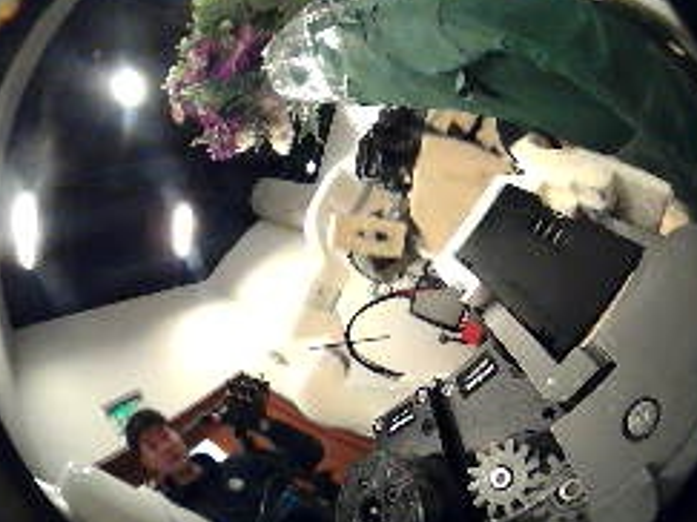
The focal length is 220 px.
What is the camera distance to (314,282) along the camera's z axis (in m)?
0.382

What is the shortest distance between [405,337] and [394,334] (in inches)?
5.05

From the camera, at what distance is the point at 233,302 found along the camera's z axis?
235.6 cm

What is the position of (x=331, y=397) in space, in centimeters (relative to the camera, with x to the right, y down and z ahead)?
(-3.3, 24.4, 35.3)

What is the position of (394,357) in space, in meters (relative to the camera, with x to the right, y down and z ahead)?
(0.464, 0.998, 2.114)

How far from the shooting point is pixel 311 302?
0.392 m

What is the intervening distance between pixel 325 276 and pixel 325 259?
3.1 cm

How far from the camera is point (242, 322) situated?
2.146 meters

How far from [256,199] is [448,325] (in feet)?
9.453

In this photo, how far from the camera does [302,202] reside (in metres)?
2.676

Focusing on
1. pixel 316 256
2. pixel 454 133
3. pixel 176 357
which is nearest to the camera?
pixel 454 133

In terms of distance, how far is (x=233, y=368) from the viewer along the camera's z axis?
171.9 centimetres

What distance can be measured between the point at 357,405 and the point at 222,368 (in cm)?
189.5

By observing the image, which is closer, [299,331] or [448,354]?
[299,331]

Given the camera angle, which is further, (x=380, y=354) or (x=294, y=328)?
(x=380, y=354)

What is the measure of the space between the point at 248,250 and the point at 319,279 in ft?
9.667

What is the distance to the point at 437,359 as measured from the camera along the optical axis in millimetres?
2049

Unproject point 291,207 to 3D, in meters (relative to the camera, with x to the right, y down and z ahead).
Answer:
(-0.753, -0.686, 2.740)

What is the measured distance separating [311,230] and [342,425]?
1.201ft

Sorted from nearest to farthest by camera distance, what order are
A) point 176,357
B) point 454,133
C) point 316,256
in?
point 454,133, point 316,256, point 176,357

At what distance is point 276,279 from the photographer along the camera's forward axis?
103.61 inches

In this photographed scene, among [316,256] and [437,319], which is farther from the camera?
[437,319]

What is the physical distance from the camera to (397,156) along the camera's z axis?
0.579 ft
